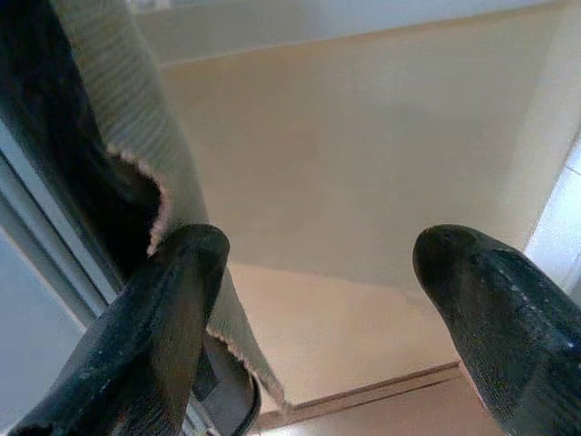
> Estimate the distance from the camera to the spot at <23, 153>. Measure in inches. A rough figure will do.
3 inches
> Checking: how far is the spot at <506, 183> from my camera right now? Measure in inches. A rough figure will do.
15 inches
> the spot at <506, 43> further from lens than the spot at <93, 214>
yes
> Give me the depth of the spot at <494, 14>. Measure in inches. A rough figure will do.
11 inches
